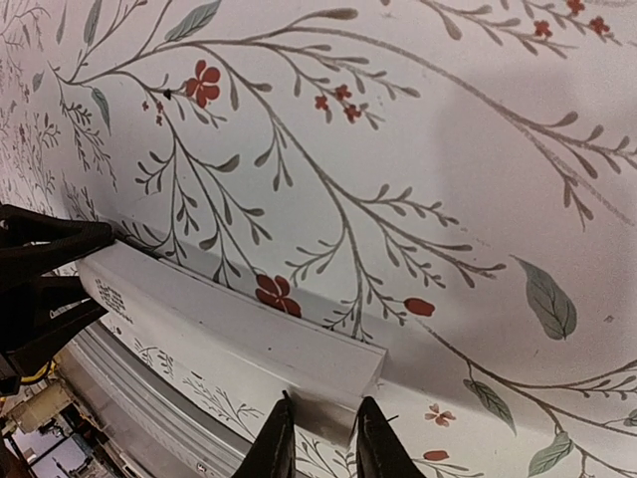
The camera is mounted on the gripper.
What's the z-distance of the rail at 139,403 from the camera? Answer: 26.1cm
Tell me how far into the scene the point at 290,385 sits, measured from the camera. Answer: 8.9cm
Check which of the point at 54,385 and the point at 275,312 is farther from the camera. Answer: The point at 54,385
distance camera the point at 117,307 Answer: 12.9cm
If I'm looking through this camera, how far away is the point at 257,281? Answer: 11.5cm
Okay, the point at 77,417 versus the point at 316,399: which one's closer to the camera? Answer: The point at 316,399
